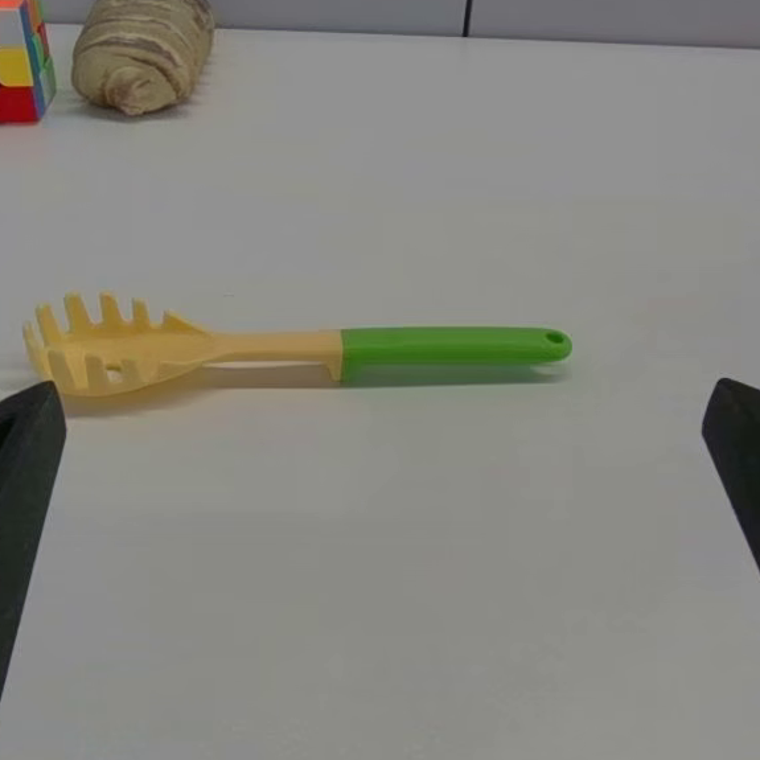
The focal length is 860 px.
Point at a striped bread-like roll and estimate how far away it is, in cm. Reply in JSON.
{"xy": [144, 40], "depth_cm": 43.1}
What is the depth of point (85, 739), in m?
0.184
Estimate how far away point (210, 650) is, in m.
0.202
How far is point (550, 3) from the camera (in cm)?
56.3
